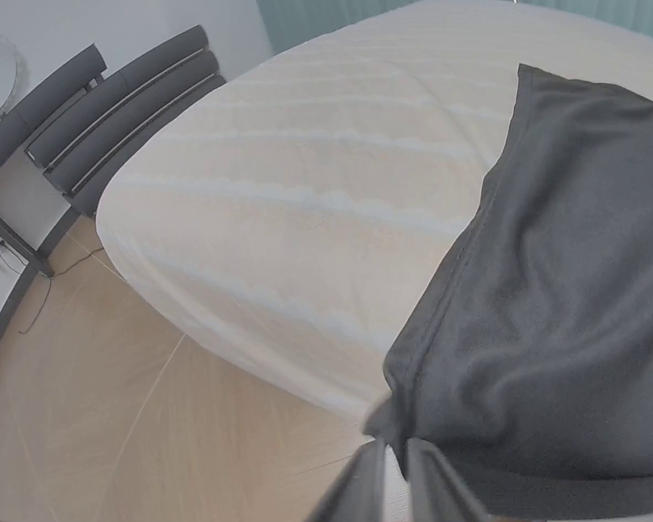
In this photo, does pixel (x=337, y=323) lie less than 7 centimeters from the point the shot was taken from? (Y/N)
N
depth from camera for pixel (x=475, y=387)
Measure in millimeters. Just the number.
94
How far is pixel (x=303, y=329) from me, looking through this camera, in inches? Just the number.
7.2
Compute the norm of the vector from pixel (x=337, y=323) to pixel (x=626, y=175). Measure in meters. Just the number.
0.228
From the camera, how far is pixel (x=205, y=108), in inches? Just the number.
15.8
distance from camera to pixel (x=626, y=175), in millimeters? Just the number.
130
